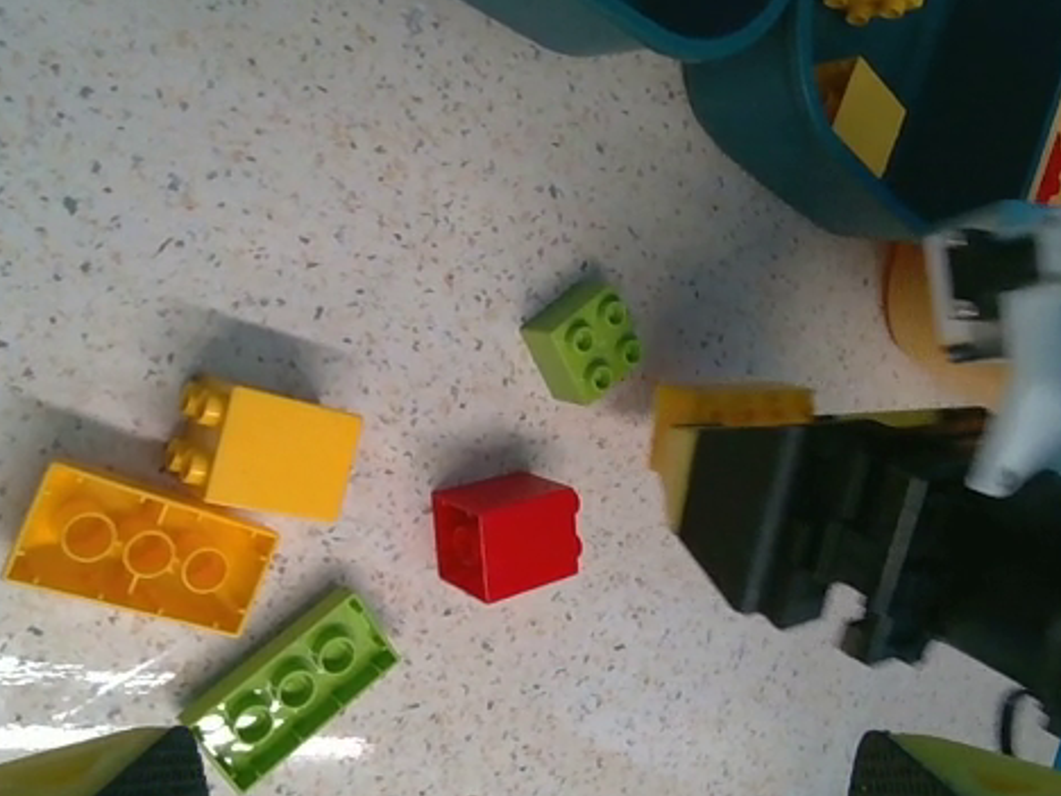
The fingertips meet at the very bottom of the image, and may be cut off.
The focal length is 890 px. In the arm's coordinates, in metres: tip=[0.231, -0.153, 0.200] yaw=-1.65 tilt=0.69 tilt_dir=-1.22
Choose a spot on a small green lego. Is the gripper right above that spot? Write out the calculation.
Small green lego: pixel (279, 697)
Spot straight below the gripper: (134, 480)
Gap right in the picture: about 0.038 m
Gap up in the picture: about -0.075 m
Picture right, in the arm's axes = (cos(yaw), sin(yaw)) = (cos(-1.65), sin(-1.65)) = (-0.079, -0.997)
Picture up, in the arm's axes = (-sin(yaw), cos(yaw)) = (0.997, -0.079)
Move = gap right * picture right + gap up * picture up = 0.038 * (-0.079, -0.997) + (-0.075) * (0.997, -0.079) = (-0.078, -0.032) m
Target = tip + move = (0.231, -0.153) + (-0.078, -0.032) = (0.153, -0.185) m
Length of the move = sqrt((-0.078)^2 + (-0.032)^2) = 0.084 m
Lined up (within 0.02 m)? 0.084 >= 0.02, so no
